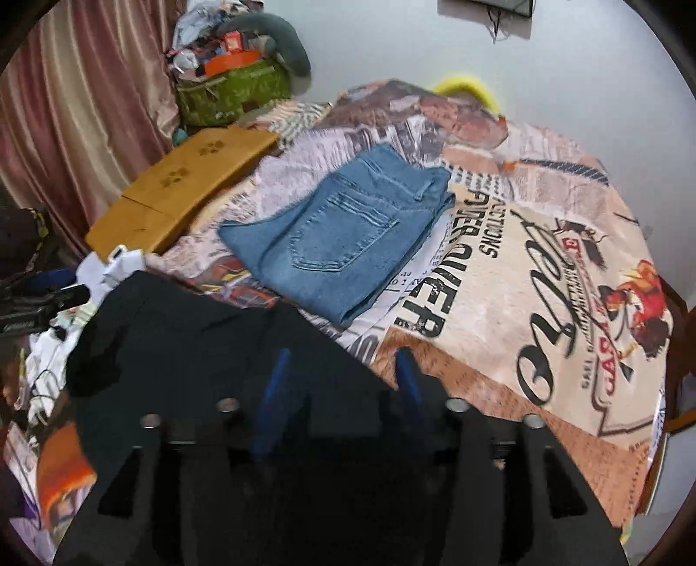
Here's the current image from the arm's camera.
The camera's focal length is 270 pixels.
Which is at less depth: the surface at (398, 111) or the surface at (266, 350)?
The surface at (266, 350) is nearer.

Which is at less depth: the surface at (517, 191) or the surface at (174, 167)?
The surface at (517, 191) is nearer.

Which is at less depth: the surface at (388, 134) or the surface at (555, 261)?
The surface at (555, 261) is nearer.

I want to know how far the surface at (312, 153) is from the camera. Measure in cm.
The surface at (312, 153) sits about 44.7 cm away.

